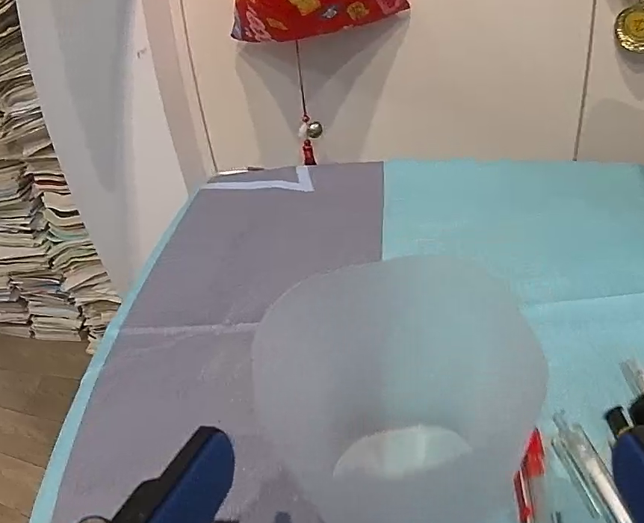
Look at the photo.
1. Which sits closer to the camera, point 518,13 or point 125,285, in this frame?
Point 518,13
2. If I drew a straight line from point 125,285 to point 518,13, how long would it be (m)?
0.743 m
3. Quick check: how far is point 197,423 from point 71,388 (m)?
0.942 m
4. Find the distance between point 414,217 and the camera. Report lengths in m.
0.319 m
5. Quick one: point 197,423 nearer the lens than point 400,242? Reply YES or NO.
YES
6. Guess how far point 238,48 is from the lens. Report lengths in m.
0.552 m
